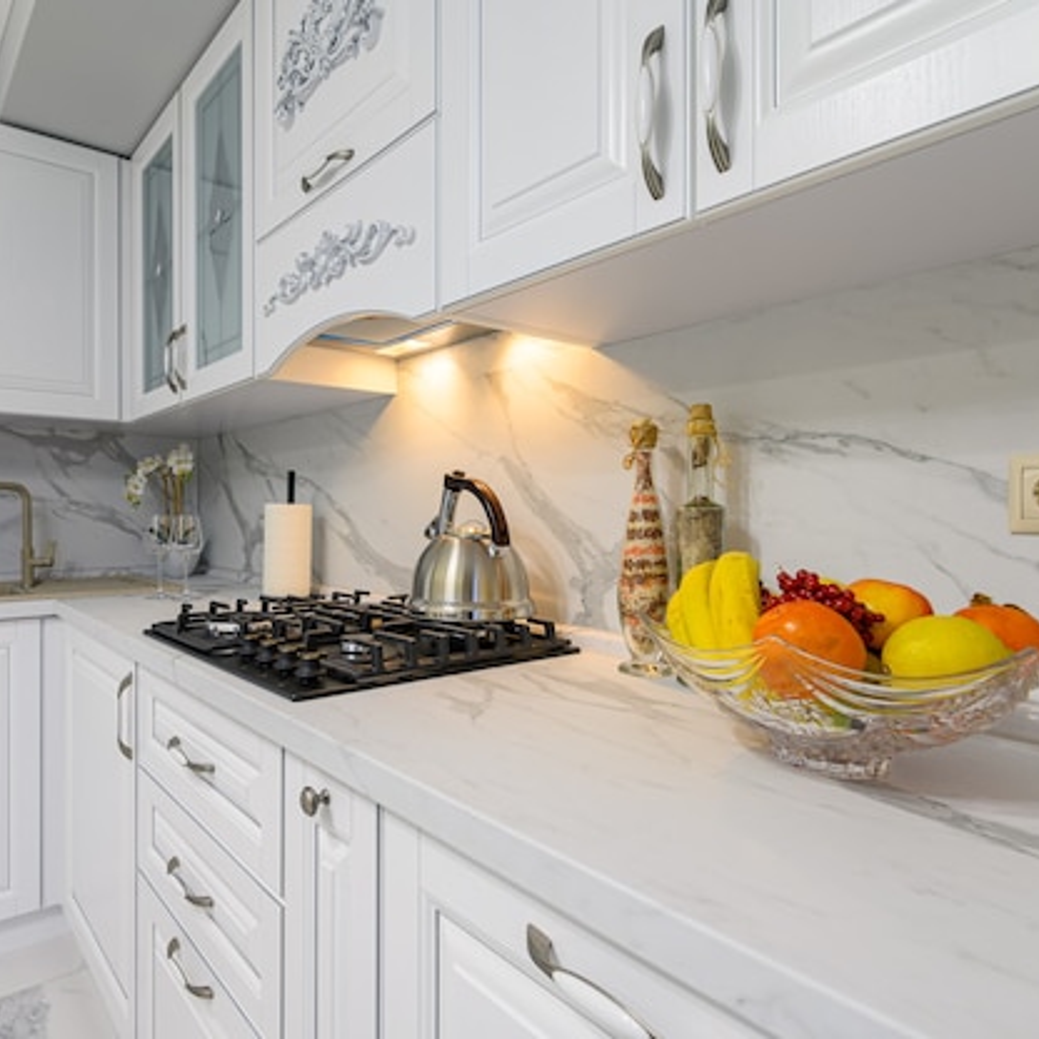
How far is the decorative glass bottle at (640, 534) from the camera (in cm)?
102.9
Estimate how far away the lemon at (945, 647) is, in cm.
55.9
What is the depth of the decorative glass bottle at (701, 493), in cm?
100.0
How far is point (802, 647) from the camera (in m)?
0.59
